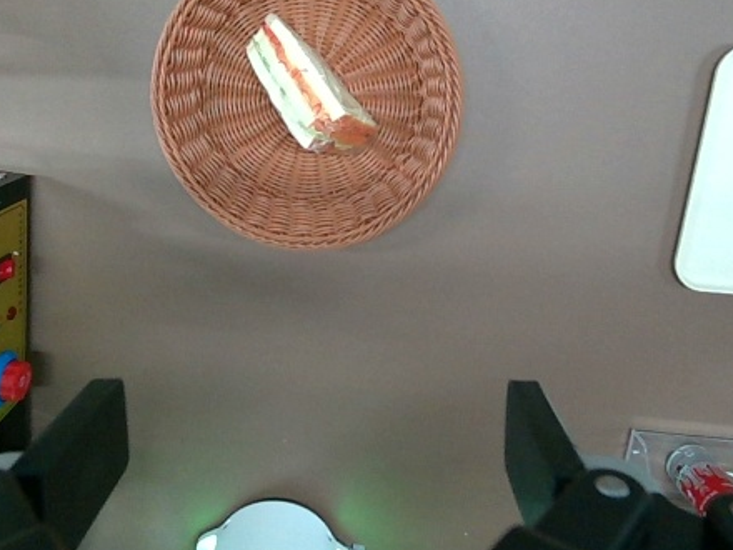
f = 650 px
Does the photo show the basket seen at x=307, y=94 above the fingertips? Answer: yes
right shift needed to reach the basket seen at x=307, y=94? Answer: no
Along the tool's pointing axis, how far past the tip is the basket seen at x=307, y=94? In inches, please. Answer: 16.0
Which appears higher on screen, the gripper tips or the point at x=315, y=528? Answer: the gripper tips
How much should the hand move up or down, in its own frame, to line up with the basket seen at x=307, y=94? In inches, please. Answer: 2.5 up
